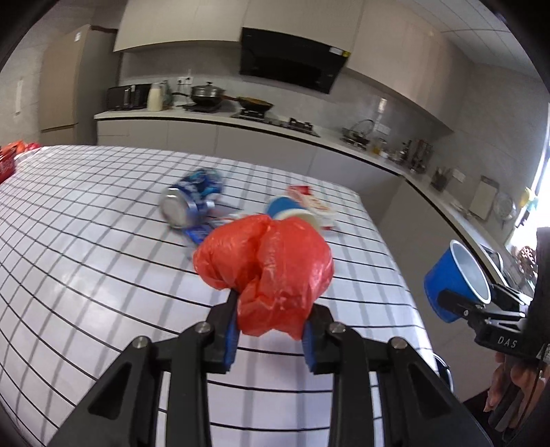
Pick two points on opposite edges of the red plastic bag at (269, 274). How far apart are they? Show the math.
True size ~ 5.0 cm
Edges: (238, 298), (321, 236)
Size in pixels = sqrt((321 - 238)**2 + (298 - 236)**2) = 104 px
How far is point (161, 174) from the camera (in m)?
0.393
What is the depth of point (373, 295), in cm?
25.9
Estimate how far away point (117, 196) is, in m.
0.303
